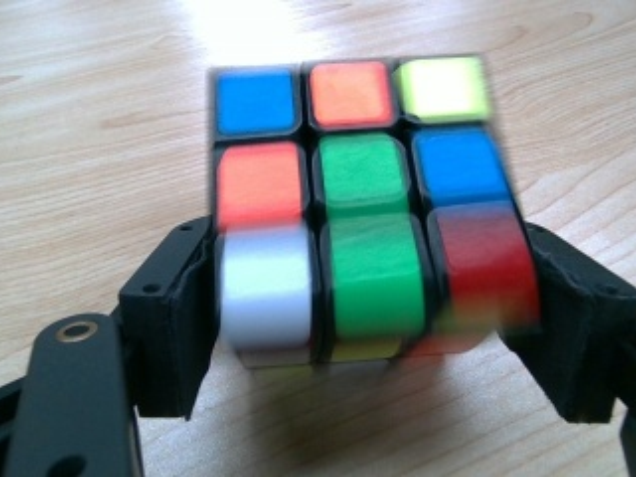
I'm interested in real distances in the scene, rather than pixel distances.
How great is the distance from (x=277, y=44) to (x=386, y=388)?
6.96 inches

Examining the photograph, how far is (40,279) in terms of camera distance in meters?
0.14

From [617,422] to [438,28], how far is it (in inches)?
7.73

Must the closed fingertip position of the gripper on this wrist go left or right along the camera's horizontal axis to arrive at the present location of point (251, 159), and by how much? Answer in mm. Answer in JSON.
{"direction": "left", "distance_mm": 20}

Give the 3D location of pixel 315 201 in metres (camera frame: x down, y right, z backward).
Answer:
(-0.006, -0.001, -0.075)

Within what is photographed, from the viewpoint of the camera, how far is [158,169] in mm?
166

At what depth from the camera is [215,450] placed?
107 millimetres

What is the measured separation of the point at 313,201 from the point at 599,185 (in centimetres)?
13.5

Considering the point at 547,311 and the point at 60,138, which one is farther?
the point at 60,138

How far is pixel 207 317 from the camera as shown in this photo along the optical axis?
85mm

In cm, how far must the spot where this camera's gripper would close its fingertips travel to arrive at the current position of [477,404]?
5.4

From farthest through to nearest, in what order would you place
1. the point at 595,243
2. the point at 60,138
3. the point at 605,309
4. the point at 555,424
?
the point at 60,138 > the point at 595,243 > the point at 555,424 > the point at 605,309

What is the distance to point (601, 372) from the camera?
7.1cm

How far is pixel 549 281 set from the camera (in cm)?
7.5

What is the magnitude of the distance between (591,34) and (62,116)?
0.26 metres

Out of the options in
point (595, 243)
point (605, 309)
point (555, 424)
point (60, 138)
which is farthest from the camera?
point (60, 138)

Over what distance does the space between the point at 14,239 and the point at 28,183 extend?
2.7 cm

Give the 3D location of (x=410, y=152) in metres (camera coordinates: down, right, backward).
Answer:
(-0.016, 0.017, -0.080)

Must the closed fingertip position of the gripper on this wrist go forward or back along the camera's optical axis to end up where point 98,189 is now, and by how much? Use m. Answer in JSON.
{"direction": "forward", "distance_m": 0.048}

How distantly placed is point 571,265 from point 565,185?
0.10 m

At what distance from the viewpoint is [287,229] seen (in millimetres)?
73

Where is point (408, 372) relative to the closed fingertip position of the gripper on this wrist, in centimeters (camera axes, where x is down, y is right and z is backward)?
(3.5, 1.7, -0.7)

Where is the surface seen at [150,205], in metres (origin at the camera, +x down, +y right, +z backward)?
(-0.012, -0.061, -0.155)

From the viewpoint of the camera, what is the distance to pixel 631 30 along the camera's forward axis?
0.23m

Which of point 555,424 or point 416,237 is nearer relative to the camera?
point 416,237

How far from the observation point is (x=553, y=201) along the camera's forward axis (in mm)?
156

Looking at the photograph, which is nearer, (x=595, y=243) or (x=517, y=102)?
(x=595, y=243)
